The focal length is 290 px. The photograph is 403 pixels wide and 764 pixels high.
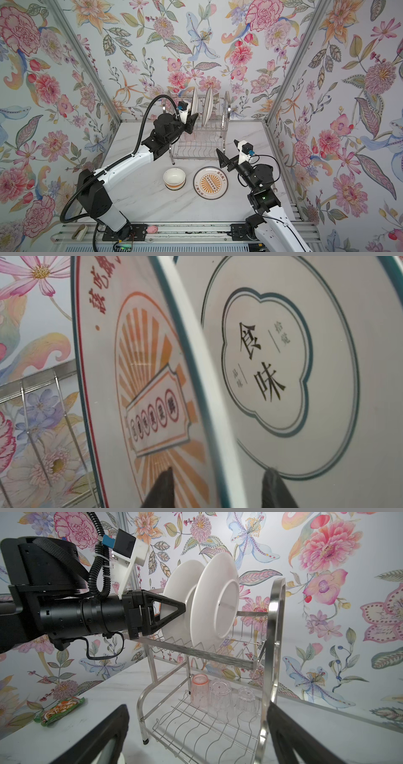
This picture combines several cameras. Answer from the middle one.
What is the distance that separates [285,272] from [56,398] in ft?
1.402

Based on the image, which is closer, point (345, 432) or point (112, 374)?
point (345, 432)

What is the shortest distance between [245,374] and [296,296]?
6.6cm

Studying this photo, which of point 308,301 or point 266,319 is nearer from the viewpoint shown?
point 308,301

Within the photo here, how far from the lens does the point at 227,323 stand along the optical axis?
0.660 feet

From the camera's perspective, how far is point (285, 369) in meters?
0.162

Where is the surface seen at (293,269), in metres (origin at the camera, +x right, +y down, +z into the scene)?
(0.047, -0.053, 0.138)

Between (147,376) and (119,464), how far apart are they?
0.267 ft

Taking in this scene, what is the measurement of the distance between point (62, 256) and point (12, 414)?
0.223 metres

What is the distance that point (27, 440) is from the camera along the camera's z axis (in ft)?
1.566

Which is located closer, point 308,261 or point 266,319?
point 308,261

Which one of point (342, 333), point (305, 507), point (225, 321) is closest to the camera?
point (342, 333)

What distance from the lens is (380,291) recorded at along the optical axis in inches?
3.56

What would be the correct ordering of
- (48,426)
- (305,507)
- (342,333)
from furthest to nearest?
(48,426) → (305,507) → (342,333)

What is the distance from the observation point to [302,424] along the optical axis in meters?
0.160

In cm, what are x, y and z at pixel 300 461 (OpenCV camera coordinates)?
(5.5, 3.9, 16.8)

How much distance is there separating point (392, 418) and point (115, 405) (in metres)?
0.144

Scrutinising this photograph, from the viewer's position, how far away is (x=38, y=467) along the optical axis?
505mm

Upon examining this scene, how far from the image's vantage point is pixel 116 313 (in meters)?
0.147

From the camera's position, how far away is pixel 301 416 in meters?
0.161

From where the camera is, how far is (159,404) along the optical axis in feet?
0.426

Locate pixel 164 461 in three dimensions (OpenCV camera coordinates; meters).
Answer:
(-0.016, 0.031, 0.136)

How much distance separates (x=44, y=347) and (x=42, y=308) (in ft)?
0.178
